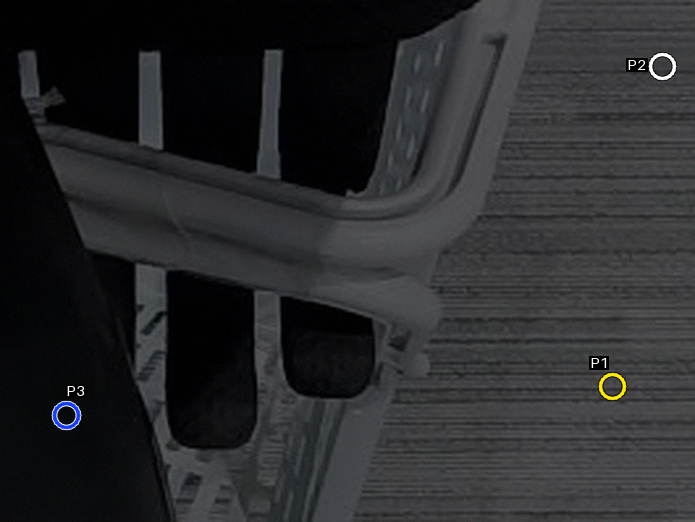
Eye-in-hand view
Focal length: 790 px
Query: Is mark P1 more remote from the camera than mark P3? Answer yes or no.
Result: yes
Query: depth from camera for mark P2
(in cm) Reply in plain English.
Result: Mark P2 sits 70.7 cm from the camera.
